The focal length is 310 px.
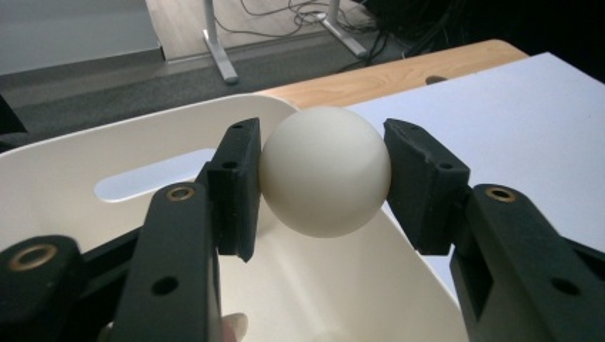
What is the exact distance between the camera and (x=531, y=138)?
1.391ft

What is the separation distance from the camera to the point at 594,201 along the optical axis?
1.178ft

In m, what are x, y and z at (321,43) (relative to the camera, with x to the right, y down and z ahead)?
(0.125, -0.825, 1.989)

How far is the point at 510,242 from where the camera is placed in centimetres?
6.0

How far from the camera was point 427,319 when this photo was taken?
145 millimetres

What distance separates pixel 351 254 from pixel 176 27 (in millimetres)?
2164

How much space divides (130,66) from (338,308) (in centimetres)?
180.9

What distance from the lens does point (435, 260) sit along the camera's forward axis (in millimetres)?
293

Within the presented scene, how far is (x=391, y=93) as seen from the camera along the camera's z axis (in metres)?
0.509

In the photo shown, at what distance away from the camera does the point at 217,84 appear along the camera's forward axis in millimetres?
1606

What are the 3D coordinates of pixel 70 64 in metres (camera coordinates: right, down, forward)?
(-1.172, -0.540, 1.552)

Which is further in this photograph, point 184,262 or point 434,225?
point 434,225

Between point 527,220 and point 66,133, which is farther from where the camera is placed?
point 66,133

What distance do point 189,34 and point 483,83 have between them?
1.855 meters

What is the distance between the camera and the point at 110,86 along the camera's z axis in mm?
1522

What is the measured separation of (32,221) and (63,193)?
23 mm

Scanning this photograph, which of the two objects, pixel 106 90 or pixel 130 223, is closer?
pixel 130 223

